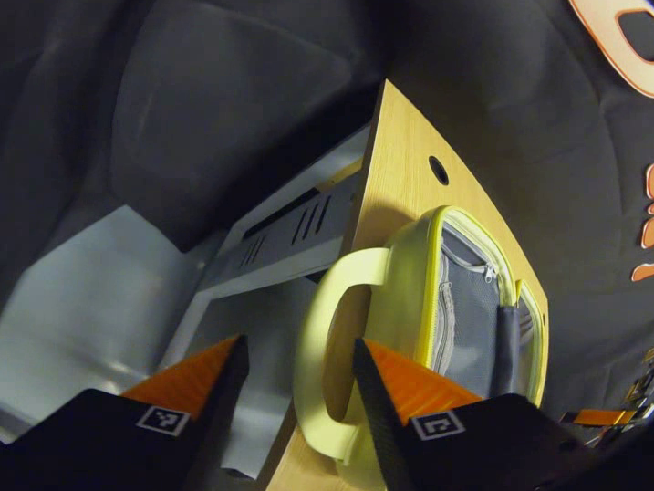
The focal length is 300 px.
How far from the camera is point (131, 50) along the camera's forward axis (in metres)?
0.269

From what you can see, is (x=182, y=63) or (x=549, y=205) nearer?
(x=182, y=63)

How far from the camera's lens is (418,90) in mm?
443

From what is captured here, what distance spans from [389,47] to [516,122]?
279 mm

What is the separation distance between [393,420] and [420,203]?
1.067 ft

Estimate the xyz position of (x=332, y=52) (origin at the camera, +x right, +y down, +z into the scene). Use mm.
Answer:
(16, -360, 385)

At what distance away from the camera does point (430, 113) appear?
1.581ft

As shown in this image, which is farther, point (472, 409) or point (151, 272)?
point (151, 272)

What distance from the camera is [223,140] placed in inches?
19.06

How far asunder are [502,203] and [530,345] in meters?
0.361

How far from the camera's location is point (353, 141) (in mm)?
427

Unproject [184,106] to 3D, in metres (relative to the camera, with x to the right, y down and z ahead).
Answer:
(-0.242, -0.267, 0.403)

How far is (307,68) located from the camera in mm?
408

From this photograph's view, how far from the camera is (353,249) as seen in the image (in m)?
0.244

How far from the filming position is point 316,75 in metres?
0.422

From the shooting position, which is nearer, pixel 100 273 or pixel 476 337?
pixel 476 337

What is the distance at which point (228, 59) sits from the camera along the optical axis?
13.85 inches

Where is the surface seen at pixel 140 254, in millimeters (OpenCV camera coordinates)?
(-540, 41, 725)

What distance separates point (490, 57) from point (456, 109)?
0.141 m

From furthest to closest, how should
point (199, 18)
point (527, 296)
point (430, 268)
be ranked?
point (527, 296) → point (199, 18) → point (430, 268)

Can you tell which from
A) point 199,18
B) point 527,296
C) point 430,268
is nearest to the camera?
point 430,268

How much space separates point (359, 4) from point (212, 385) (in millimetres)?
530

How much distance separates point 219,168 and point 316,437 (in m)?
0.546
